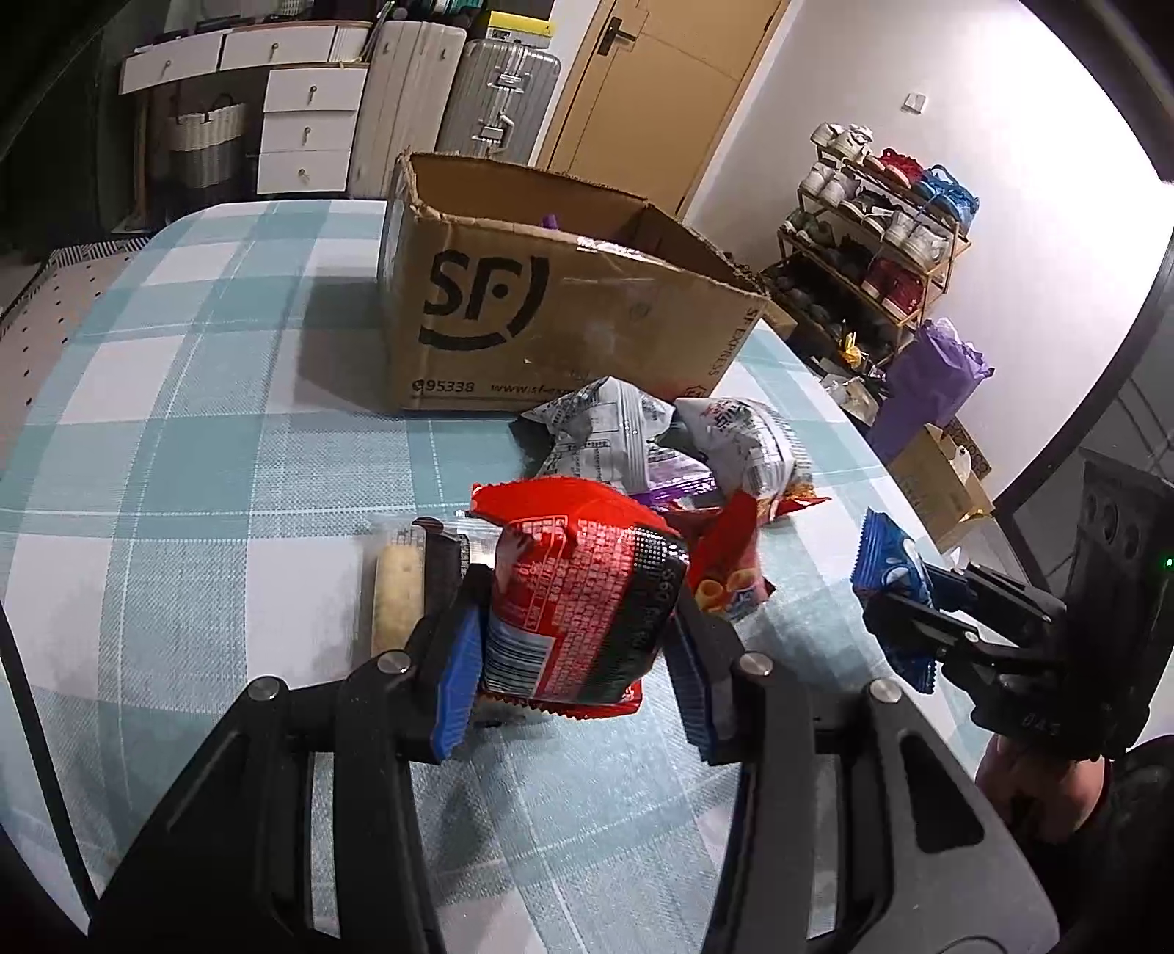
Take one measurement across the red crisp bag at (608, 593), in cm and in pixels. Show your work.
True span ≈ 4.5 cm
Edges: (491, 602), (679, 589)
Apparent span = sqrt((679 - 491)^2 + (602 - 589)^2) = 188 px
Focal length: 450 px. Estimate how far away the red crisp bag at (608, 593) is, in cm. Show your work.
Distance = focal length * true span / apparent span = 450 * 4.5 / 188 = 10.8 cm
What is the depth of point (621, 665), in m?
0.109
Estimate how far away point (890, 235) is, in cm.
125.6
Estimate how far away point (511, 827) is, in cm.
13.3
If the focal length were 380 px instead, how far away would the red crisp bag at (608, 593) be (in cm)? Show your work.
Distance = focal length * true span / apparent span = 380 * 4.5 / 188 = 9.1 cm
